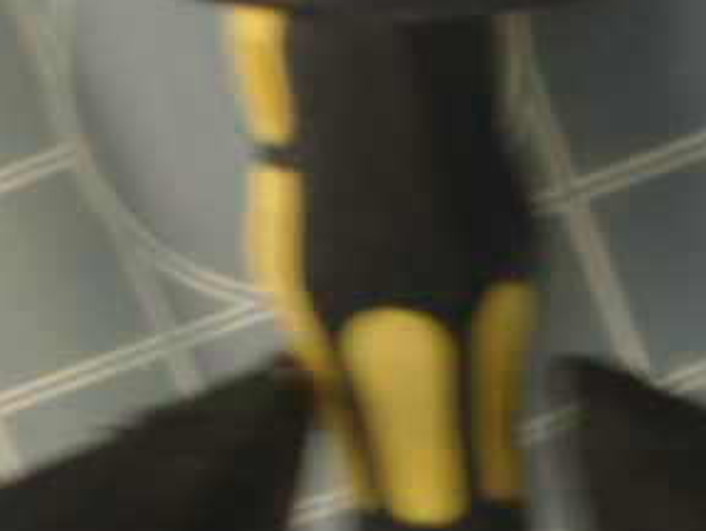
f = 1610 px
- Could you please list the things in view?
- Two dark gripper fingers, a black-and-yellow object, a greyish surface with pale lines
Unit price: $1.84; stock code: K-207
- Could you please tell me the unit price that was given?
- $1.84
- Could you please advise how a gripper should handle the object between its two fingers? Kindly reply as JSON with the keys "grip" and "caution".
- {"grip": "Close both fingers evenly on opposite sides of the object and hold it firmly.", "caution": "Move slowly and check that it isn't slipping before lifting."}
- quick q: the spot seen at (396, 342) farther from cam than the spot at (156, 104)? True or false?
- false
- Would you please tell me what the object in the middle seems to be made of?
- It seems to be made of plastic or rubber, though the blur makes it hard to be certain.
